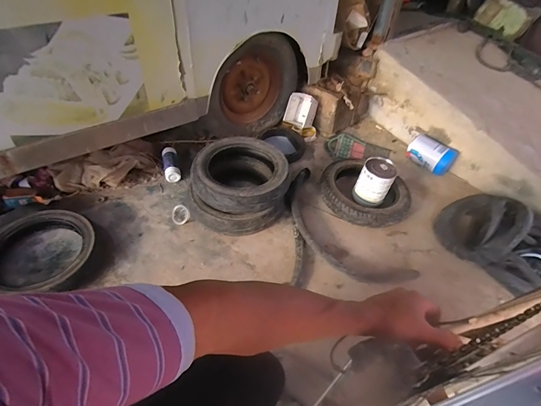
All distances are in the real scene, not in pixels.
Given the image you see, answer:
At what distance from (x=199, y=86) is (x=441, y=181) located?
47.15 inches

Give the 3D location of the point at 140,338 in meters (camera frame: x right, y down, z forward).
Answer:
(-0.106, 0.109, 0.254)

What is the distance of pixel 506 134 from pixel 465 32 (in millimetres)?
997

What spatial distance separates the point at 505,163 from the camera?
4.617ft

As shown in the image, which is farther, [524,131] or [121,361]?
[524,131]

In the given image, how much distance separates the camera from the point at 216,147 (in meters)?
1.253

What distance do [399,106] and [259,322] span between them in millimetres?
1616

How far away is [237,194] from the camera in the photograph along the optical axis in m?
1.110

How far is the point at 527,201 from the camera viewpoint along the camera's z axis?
1.370m

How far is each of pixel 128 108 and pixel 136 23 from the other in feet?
0.858

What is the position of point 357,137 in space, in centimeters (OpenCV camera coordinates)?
(46.1, -35.1, 173.1)

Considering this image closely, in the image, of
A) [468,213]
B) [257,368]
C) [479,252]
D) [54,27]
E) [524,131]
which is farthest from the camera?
[524,131]

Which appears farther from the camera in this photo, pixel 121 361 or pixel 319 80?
pixel 319 80

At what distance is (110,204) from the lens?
1258mm

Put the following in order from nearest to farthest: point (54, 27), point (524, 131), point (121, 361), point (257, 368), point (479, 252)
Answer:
point (121, 361) → point (257, 368) → point (54, 27) → point (479, 252) → point (524, 131)

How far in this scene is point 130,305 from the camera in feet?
0.881

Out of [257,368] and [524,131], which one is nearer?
[257,368]

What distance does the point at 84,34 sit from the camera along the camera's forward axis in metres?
0.843

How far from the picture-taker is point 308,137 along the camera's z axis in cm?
165.7

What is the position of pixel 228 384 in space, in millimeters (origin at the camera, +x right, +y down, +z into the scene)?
(-77, 330, 580)

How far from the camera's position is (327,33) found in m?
1.434

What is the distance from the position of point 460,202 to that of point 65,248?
153.9 cm

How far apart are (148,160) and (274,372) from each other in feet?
3.595
